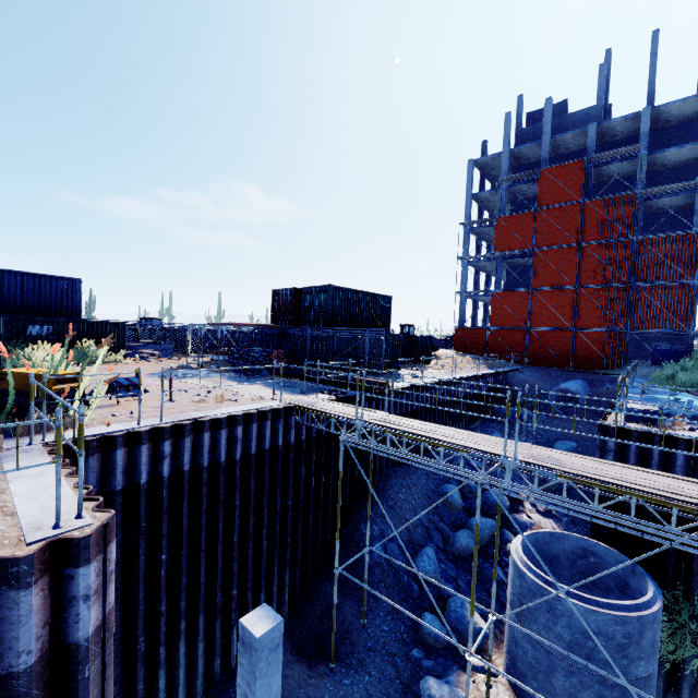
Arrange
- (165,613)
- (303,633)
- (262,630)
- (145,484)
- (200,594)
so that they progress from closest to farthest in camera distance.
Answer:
(262,630) → (145,484) → (165,613) → (200,594) → (303,633)

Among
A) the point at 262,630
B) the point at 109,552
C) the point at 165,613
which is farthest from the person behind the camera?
the point at 165,613

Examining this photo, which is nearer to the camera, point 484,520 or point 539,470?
point 539,470

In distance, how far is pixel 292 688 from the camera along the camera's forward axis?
32.6 ft

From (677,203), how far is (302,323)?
36051 mm

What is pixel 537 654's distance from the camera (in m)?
8.84

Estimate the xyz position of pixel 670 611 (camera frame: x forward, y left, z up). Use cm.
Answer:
(974, -897, -732)

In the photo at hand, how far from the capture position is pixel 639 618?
7.92 m

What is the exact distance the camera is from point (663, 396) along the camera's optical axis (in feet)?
57.3

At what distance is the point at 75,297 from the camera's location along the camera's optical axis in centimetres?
2169

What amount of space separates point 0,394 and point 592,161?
148ft

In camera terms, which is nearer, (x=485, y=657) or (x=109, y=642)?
(x=109, y=642)

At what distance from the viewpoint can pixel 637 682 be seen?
7.99 meters

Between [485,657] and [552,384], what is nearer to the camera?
[485,657]

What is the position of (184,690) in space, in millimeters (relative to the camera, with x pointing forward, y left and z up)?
(9336, 4391, -9146)

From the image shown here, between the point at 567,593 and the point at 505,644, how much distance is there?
333 cm

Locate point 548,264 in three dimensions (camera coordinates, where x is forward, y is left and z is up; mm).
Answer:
(34531, -19694, 8363)

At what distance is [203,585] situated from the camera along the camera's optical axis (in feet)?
31.1

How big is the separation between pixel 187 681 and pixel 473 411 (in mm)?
20165

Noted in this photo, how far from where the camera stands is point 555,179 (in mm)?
34062

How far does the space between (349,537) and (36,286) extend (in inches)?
869

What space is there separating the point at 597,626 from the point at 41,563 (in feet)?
35.3

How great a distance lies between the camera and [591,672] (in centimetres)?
809
